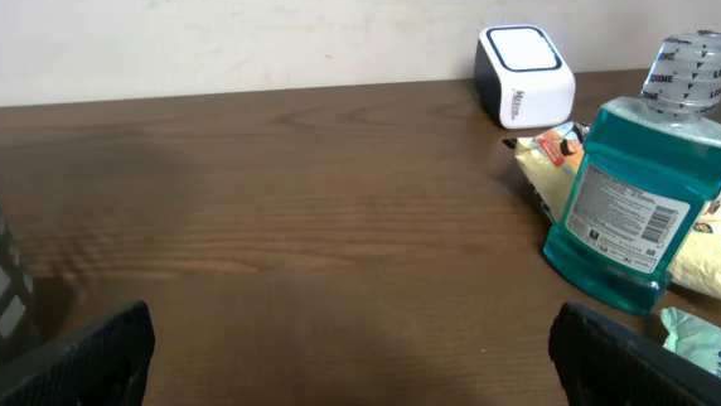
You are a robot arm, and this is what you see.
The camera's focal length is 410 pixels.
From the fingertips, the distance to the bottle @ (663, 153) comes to 0.218 metres.
